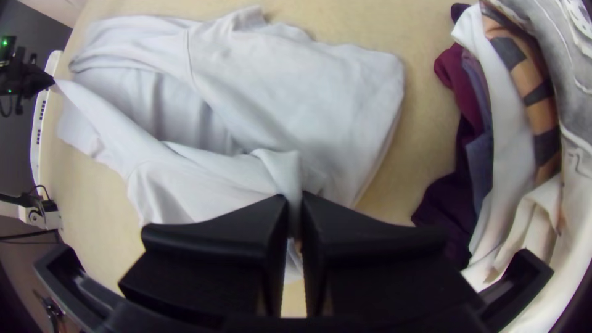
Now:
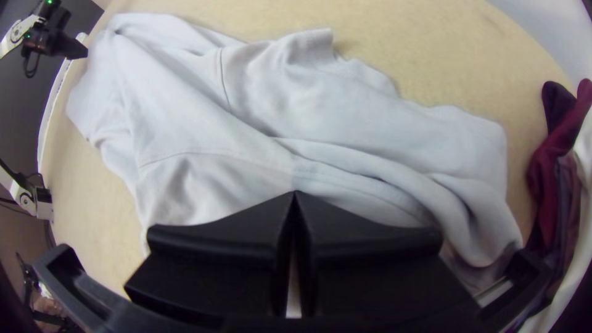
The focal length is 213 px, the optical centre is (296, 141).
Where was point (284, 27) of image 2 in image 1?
[230, 6]
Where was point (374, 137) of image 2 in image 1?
[288, 56]
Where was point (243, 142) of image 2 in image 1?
[210, 76]
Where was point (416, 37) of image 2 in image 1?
out of view
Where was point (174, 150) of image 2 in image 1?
[166, 97]
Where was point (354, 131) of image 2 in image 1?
[275, 55]
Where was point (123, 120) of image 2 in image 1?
[123, 94]
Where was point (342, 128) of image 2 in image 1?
[268, 55]
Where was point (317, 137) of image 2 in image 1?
[254, 63]
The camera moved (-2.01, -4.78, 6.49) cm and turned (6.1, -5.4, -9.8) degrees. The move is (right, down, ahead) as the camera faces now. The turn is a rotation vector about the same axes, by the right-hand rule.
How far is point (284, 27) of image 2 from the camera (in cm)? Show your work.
In image 1: (230, 6)
Lens distortion: too large to triangulate
Depth ≈ 14.8 cm
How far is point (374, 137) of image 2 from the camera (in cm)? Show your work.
In image 1: (288, 56)
Lens distortion: small
Corrected for the turn = (288, 56) rotated by (-6.1, 5.4, 9.8) degrees = (320, 83)
Parallax in x = 320 - 374 = -54 px
Pixels from centre = 320 - 296 = 24 px
Depth = (focal length × move right - pixels from centre × move ahead) / parallax = (213 × (-2.01) - 24 × 6.49) / (-54) = (-428.13 - 155.76) / (-54) = -583.89 / (-54) = 10.8 cm
